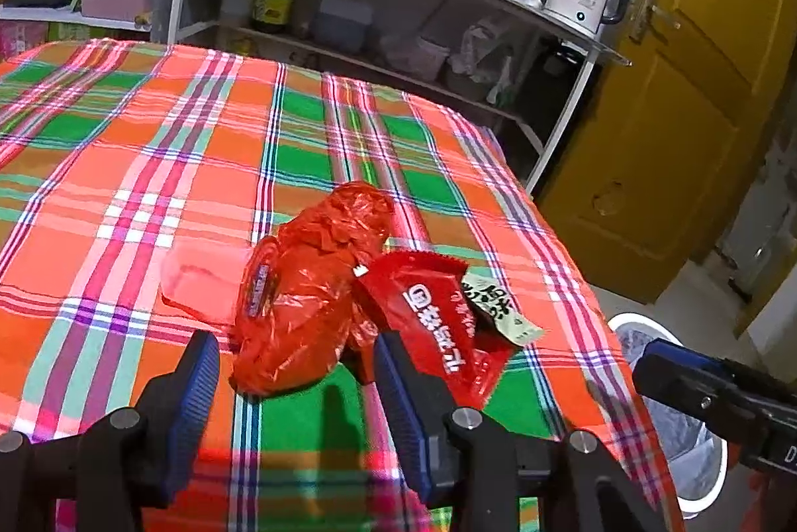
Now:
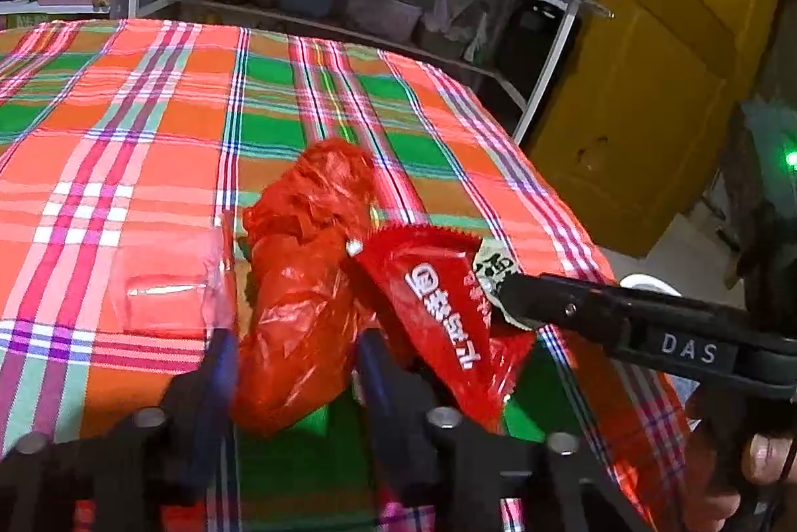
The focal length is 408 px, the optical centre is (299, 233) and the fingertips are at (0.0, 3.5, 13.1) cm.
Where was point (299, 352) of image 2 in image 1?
[300, 332]
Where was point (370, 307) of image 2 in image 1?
[365, 313]
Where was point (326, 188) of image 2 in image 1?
[348, 218]
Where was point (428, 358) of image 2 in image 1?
[417, 360]
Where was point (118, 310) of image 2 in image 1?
[171, 298]
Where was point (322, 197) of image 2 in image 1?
[343, 223]
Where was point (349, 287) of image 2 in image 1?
[350, 294]
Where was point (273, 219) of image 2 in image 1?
[300, 234]
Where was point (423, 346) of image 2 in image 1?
[413, 350]
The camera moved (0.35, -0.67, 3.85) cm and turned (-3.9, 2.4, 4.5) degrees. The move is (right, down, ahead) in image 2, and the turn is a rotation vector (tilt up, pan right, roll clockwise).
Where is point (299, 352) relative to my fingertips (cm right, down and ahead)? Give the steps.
Match in image 1: (300, 332)
Lens distortion: small
With the camera's turn undone = (300, 332) rotated by (3.9, -2.4, -4.5) degrees = (290, 303)
Disparity in y = 303 - 352 = -49 px
Pixels from centre = 303 - 233 = 70 px
Depth = (focal length * move down - pixels from centre * move ahead) / disparity = (408 * (-0.67) - 70 * 3.85) / (-49) = (-273.36 - 269.5) / (-49) = -542.86 / (-49) = 11.1 cm
Right of the camera = (x - centre x) * depth / focal length = (299 - 299) * 11.1 / 408 = 0.0 cm
Down from the camera = (y - centre y) * depth / focal length = (352 - 233) * 11.1 / 408 = 3.2 cm
Offset = (right, down, depth) - fingertips = (0.0, 3.2, 11.1) - (0.0, 3.5, 13.1) = (0.0, -0.3, -2.0) cm
Between the fingers? yes
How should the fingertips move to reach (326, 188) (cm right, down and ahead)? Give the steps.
Match in image 1: (348, 218)
Lens distortion: small
With the camera's turn undone = (348, 218) rotated by (3.9, -2.4, -4.5) degrees = (329, 187)
Disparity in x = 329 - 326 = 3 px, too small to triangulate
Depth: about 15.1 cm
Right of the camera = (x - centre x) * depth / focal length = (326 - 299) * 15.1 / 408 = 1.0 cm
Down from the camera = (y - centre y) * depth / focal length = (188 - 233) * 15.1 / 408 = -1.7 cm
Offset = (right, down, depth) - fingertips = (1.0, -1.7, 15.1) - (0.0, 3.5, 13.1) = (1.0, -5.2, 2.0) cm
Between the fingers? no
